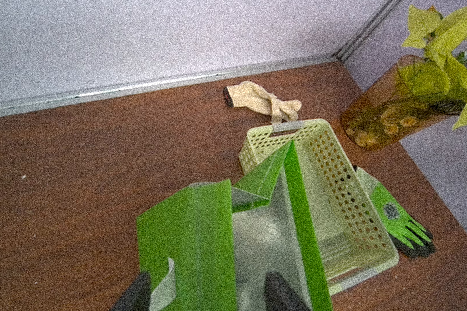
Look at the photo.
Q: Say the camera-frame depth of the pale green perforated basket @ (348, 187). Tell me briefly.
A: Estimated at 41.9cm.
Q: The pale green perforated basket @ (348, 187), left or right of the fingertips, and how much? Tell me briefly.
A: Probably 30.9cm right.
